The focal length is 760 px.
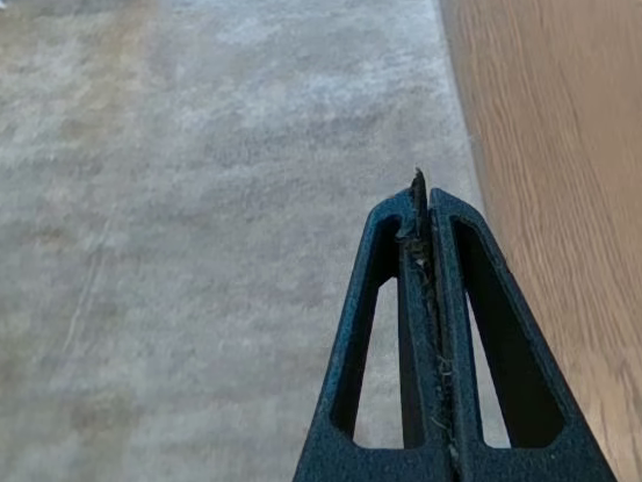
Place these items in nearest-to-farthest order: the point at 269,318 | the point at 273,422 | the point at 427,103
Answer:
the point at 273,422
the point at 269,318
the point at 427,103

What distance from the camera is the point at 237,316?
0.835 metres

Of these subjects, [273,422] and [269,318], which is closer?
[273,422]

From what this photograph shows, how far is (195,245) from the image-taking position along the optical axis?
2.928ft

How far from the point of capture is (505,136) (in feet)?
3.061

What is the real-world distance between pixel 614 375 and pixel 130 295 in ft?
1.758

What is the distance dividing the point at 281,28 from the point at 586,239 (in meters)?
0.520

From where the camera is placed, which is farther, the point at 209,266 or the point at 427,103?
the point at 427,103

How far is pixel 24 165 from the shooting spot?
0.989m

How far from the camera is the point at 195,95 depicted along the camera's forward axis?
102.1cm

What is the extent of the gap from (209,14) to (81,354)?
539mm

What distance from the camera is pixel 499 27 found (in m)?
1.034

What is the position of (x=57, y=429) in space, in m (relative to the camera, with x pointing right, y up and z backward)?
(-0.274, -0.197, -0.791)

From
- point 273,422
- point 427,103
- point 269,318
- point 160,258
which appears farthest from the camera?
point 427,103

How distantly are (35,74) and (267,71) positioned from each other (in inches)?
13.06

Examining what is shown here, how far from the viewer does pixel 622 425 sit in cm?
72.6

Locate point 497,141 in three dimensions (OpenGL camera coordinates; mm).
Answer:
(220, 124, -930)

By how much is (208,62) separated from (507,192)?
1.490 feet

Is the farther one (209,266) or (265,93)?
(265,93)

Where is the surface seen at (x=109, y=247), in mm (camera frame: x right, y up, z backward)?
(-250, -9, -905)

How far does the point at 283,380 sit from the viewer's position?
2.586 feet

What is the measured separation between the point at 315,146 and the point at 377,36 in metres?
0.207

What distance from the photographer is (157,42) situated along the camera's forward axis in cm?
108.5
